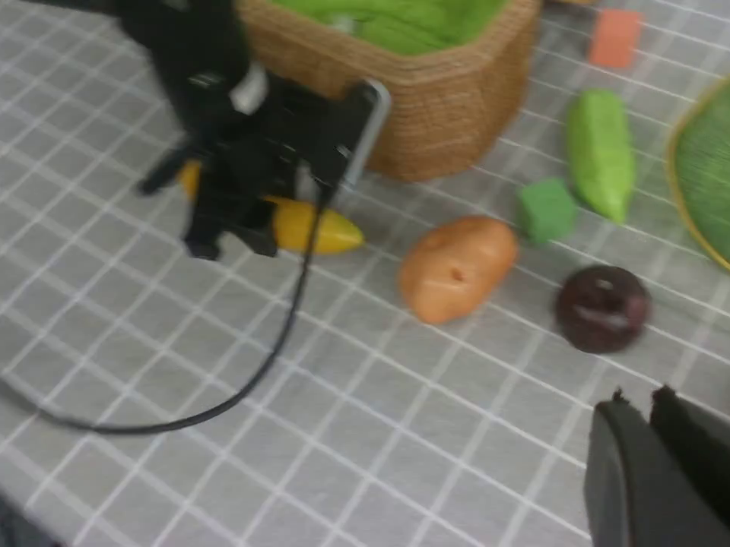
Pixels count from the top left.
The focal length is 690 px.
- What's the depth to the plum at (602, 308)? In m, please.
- 0.459 m.
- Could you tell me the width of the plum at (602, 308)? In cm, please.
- 6.1 cm.
